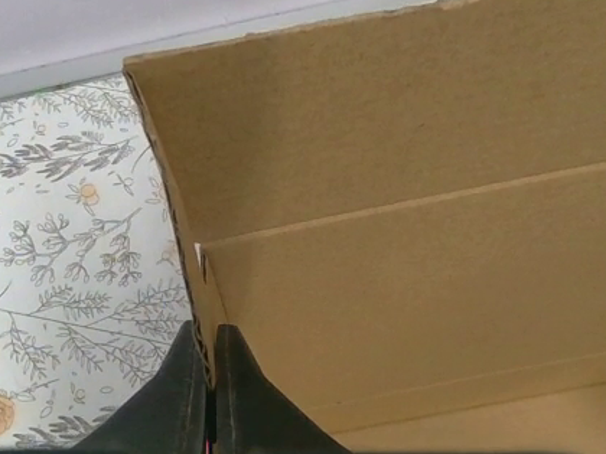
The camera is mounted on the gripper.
The spot at pixel (143,304) lies at roughly 39 cm from the camera.
The distance between the lens and the spot at pixel (247,193) is 15 cm.
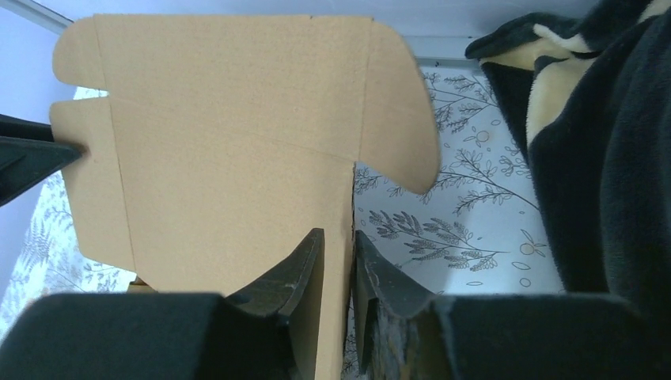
The spot at pixel (456,242) lies at roughly 26 cm from the camera.
The distance between the lens and the spot at pixel (601,93) is 21 cm.
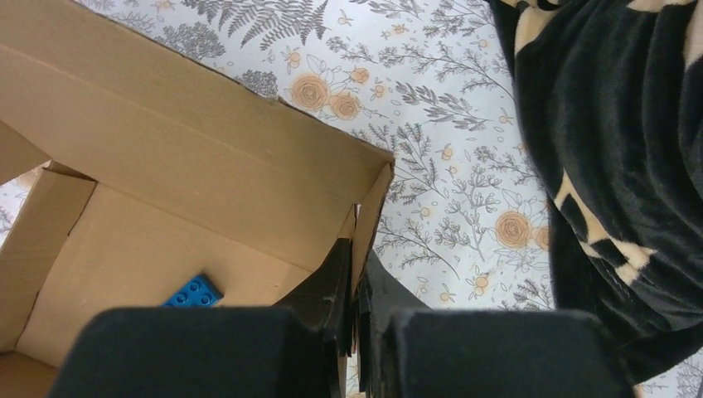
The spot at pixel (460,264) lies at roughly 38 cm from the camera.
The distance between the lens and the spot at pixel (659,308) is 35 cm.
